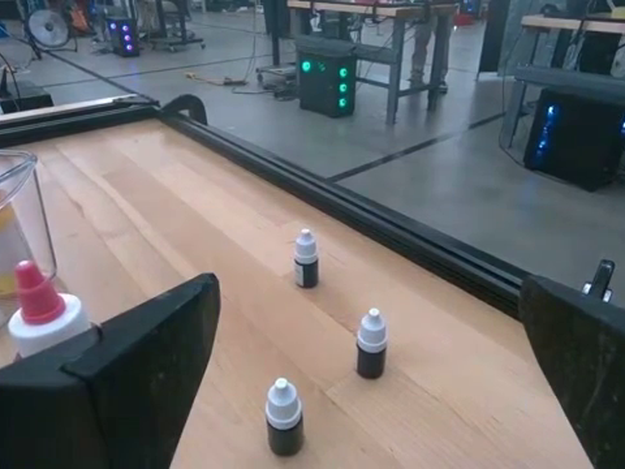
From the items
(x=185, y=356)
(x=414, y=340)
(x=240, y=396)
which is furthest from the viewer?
(x=414, y=340)

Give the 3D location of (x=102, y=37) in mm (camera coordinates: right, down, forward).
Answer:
(-2104, -1978, 4267)

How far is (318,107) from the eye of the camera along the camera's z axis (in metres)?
2.858

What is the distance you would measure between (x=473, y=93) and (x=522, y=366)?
3342mm

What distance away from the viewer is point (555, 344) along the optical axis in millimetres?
88

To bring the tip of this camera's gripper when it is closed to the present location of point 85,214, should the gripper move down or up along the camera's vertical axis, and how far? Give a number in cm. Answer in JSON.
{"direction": "up", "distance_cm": 4.0}

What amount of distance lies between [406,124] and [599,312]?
2690mm

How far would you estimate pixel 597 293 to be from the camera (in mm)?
267

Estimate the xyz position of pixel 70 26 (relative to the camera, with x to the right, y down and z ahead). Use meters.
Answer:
(-2.380, -2.051, 4.209)

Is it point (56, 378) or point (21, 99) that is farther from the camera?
point (21, 99)

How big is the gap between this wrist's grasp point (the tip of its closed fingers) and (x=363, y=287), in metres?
0.222

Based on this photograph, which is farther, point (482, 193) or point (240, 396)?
point (482, 193)

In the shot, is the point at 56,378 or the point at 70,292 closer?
the point at 56,378

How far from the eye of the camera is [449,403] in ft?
0.779

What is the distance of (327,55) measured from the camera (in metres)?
2.629

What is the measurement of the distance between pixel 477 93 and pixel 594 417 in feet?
11.567

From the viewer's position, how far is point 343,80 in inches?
104.32

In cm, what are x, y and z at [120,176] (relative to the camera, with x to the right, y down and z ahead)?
(-23.6, -7.1, 52.4)

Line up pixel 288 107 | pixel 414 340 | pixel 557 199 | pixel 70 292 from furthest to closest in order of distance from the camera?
pixel 288 107 → pixel 557 199 → pixel 70 292 → pixel 414 340

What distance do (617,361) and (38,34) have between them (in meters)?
4.834

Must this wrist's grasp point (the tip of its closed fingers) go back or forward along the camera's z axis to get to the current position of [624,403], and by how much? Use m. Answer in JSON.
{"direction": "back", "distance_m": 0.039}

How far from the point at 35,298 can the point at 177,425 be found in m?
0.125

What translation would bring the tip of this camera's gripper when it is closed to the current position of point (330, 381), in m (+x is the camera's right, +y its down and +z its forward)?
(-0.004, 0.070, 0.146)

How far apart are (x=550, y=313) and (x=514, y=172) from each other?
86.10 inches

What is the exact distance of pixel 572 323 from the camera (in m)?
0.083

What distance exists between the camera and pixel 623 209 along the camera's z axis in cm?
172.6

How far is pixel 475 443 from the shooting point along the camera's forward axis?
21.6 cm
